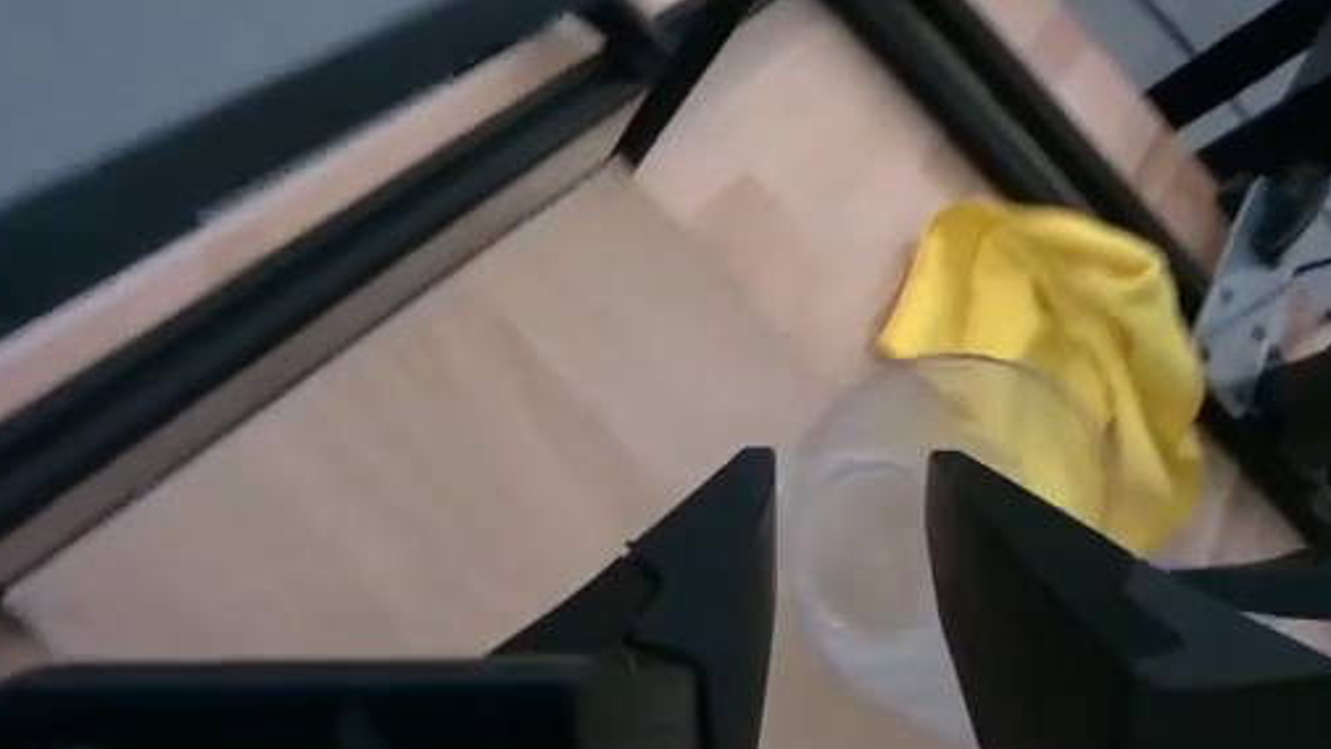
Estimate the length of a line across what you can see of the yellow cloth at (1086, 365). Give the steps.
Real size ≈ 14.7 cm
Opposite edges: (913, 263), (1195, 429)
Size in pixels = √((1195 - 913)² + (429 - 263)²) = 327 px
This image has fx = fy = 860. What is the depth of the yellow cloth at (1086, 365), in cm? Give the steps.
Distance from the camera = focal length · real size / size in pixels = 860 · 14.7 / 327 = 38.7 cm
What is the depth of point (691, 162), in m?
0.366
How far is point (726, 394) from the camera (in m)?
0.284
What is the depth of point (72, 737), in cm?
3.5
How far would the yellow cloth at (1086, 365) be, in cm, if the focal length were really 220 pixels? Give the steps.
Distance from the camera = focal length · real size / size in pixels = 220 · 14.7 / 327 = 9.9 cm
